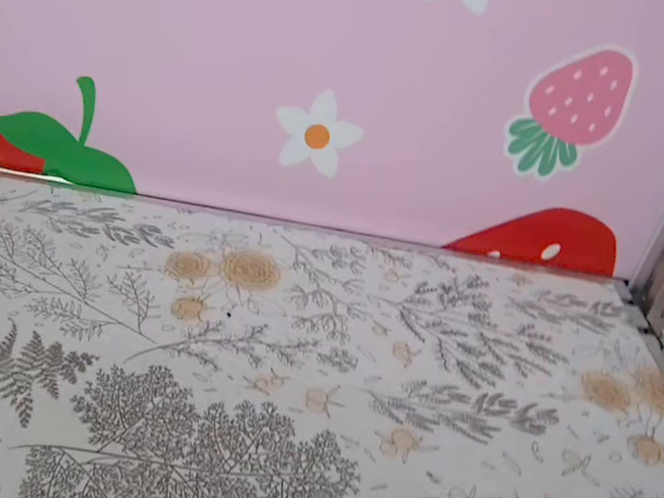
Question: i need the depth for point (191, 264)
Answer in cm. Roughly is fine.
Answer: Somewhere near 44 centimetres.

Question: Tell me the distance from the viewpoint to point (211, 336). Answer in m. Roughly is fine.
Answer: Roughly 0.39 metres.

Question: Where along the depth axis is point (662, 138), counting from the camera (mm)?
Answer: 501 millimetres from the camera.

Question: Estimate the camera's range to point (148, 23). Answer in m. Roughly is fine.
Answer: Approximately 0.45 metres.

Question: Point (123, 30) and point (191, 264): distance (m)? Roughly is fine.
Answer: Straight line: 0.16 metres.

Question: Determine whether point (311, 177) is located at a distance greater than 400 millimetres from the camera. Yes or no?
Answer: yes

